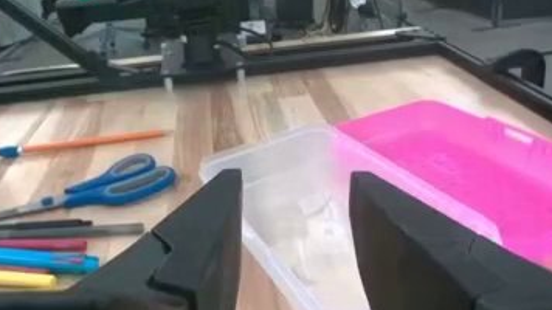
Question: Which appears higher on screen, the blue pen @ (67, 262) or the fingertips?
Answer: the fingertips

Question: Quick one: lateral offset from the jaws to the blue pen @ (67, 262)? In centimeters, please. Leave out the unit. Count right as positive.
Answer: -14.4

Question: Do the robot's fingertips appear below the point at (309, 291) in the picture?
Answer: no

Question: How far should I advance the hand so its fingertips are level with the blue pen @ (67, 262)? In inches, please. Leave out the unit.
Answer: 8.1

